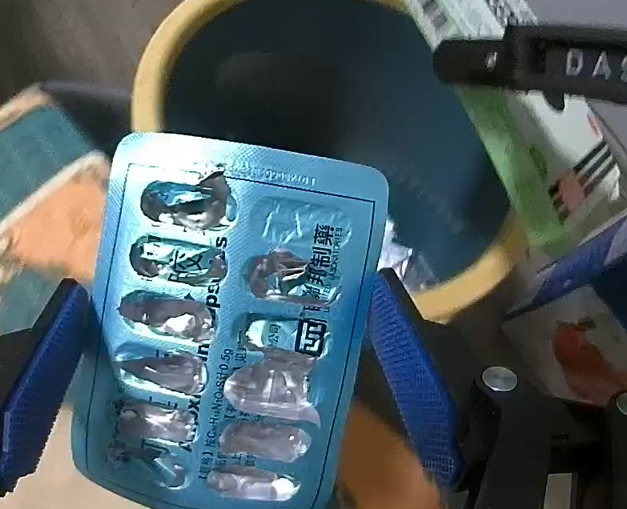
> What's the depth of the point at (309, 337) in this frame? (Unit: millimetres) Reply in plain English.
The camera is separated from the point at (309, 337) by 116 mm.
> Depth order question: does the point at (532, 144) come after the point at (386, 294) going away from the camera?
yes
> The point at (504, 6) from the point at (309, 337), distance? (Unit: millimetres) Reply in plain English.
A straight line from the point at (504, 6) to the point at (309, 337) would be 179 mm long.
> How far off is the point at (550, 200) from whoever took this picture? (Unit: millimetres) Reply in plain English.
Judging by eye, the point at (550, 200) is 180 mm from the camera.
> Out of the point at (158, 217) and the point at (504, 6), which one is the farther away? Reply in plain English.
Of the two, the point at (158, 217) and the point at (504, 6), the farther is the point at (504, 6).
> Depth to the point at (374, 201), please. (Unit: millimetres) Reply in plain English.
Looking through the camera, the point at (374, 201) is about 118 mm away.
